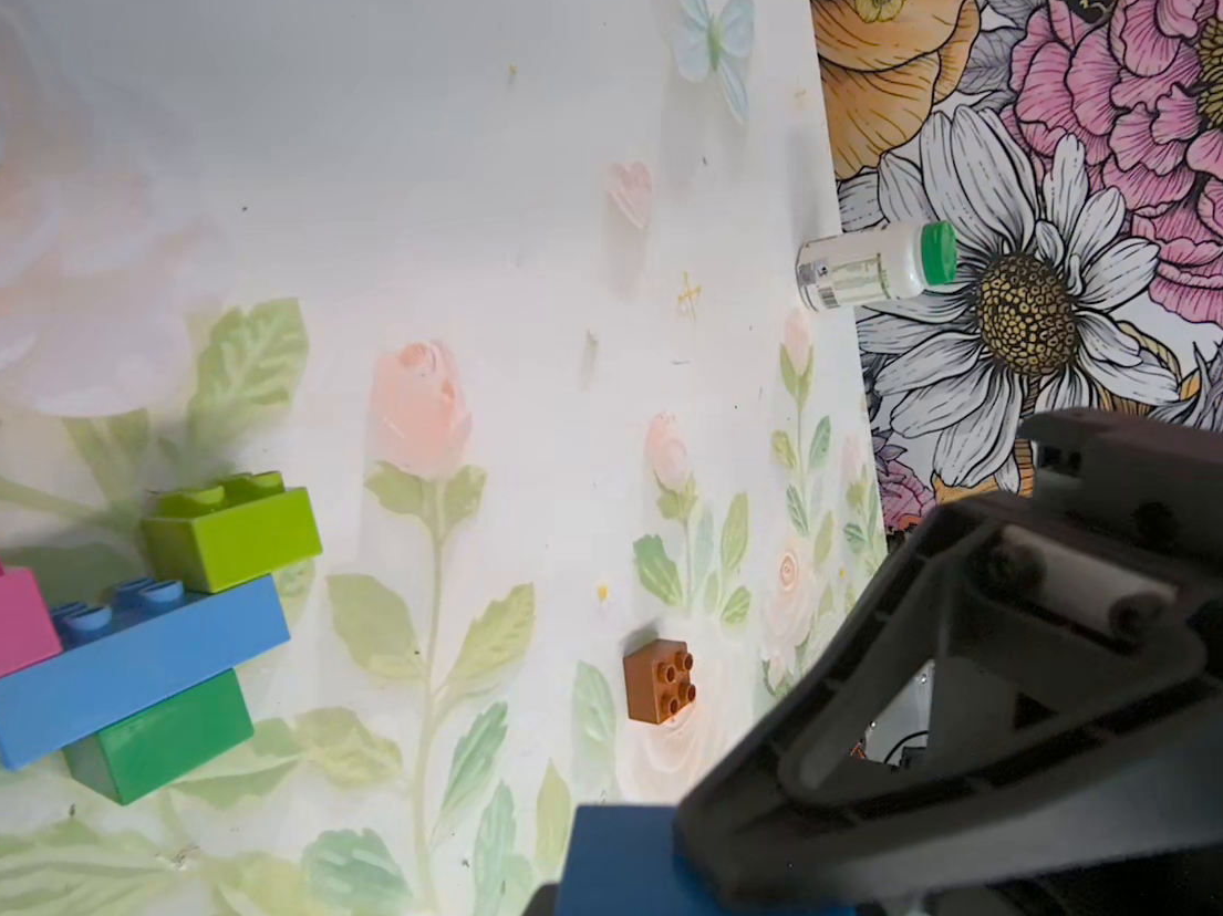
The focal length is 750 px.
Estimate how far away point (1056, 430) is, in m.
0.138
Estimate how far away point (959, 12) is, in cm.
59.7
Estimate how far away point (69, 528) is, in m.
0.197
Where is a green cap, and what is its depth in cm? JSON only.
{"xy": [942, 252], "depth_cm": 50.5}
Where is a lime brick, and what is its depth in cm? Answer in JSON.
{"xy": [226, 533], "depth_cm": 20.0}
